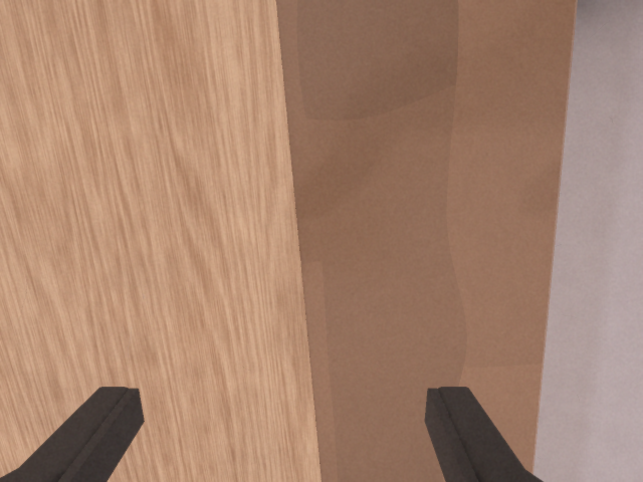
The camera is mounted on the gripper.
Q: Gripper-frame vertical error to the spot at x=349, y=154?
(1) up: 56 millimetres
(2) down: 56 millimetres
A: 1
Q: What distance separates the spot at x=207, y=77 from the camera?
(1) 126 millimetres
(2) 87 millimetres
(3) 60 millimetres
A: 1
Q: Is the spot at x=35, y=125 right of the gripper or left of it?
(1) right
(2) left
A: 2
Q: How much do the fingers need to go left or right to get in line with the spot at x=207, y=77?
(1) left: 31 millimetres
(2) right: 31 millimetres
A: 1
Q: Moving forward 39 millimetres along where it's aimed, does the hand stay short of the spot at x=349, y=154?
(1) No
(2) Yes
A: 2
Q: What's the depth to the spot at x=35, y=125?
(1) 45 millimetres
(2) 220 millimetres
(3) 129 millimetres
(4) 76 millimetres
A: 3
